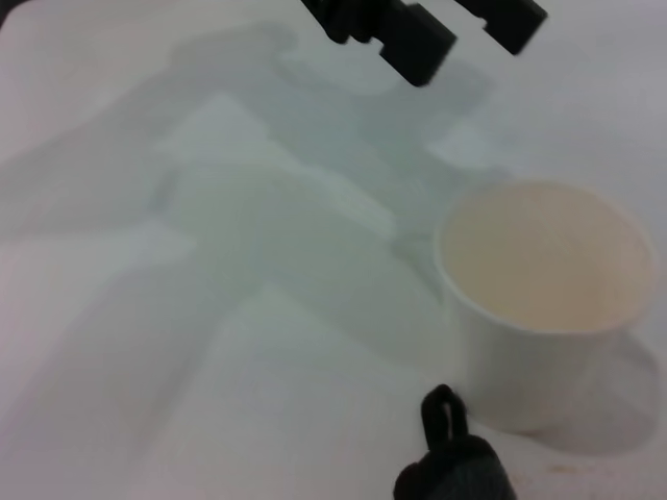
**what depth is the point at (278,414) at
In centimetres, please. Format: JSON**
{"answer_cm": 26.9}

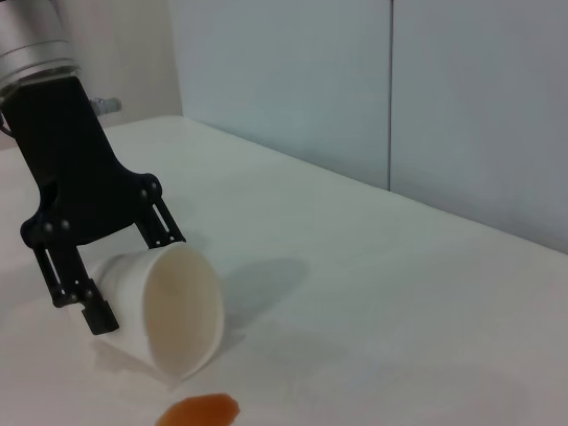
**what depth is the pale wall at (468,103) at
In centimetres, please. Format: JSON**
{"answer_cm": 52.8}

